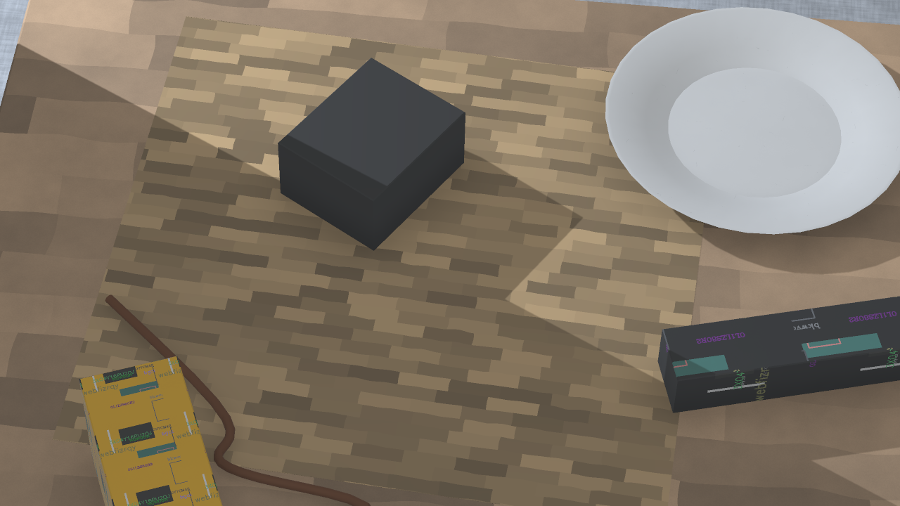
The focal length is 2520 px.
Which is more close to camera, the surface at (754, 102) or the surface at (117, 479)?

the surface at (117, 479)

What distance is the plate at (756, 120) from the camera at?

1.95 m

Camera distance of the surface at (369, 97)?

1.88 m

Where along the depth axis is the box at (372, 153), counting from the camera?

1.85 m

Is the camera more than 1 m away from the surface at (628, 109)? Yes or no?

yes

